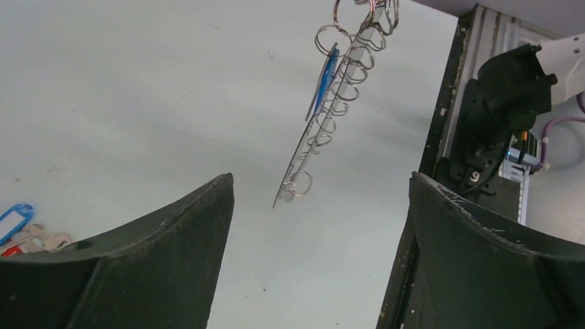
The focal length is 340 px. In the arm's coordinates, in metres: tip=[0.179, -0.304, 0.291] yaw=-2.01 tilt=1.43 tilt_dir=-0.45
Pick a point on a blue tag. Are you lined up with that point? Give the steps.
Blue tag: at (19, 214)
Going straight down, the gripper lands at: (293, 286)
Offset right in the image: about -0.308 m
Offset up in the image: about 0.065 m
Image right, in the arm's axes = (cos(yaw), sin(yaw)) = (cos(-2.01), sin(-2.01)) = (-0.425, -0.905)
Image up, in the arm's axes = (-sin(yaw), cos(yaw)) = (0.905, -0.425)
Move = offset right * image right + offset up * image up = -0.308 * (-0.425, -0.905) + 0.065 * (0.905, -0.425) = (0.190, 0.251) m
Goal = tip + move = (0.179, -0.304) + (0.190, 0.251) = (0.369, -0.053) m
Distance to move = sqrt(0.190^2 + 0.251^2) = 0.315 m
Lined up (within 0.02 m)? 0.315 >= 0.02, so no
